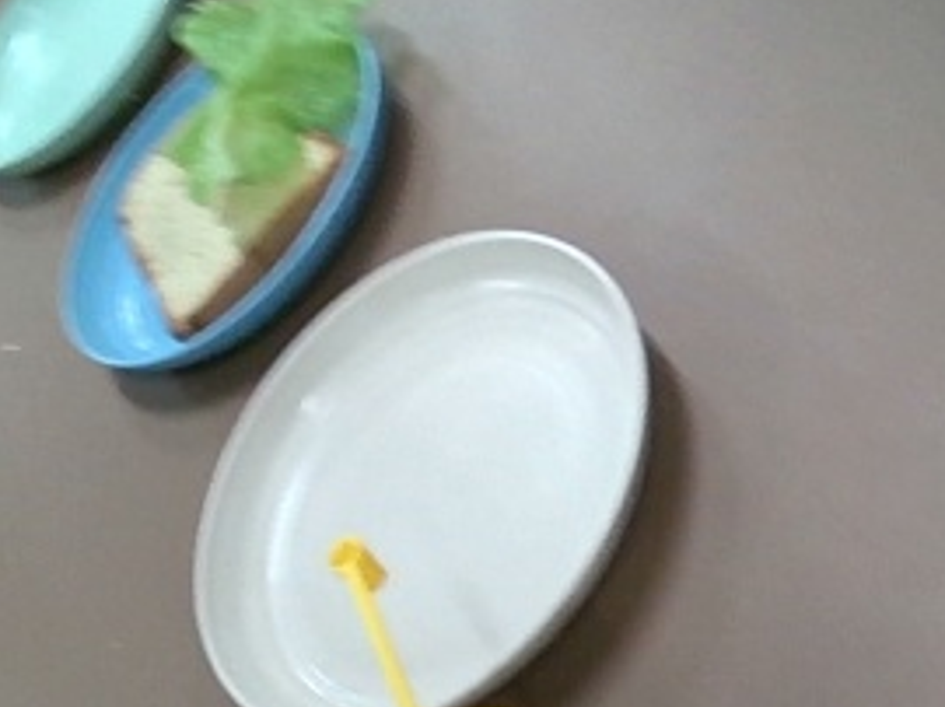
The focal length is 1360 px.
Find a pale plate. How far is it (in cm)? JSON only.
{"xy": [449, 418], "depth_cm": 49.8}
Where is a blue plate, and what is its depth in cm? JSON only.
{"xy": [113, 320], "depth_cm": 64.6}
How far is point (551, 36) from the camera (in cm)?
58.0
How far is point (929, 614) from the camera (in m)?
0.373
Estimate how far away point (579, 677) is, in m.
0.429
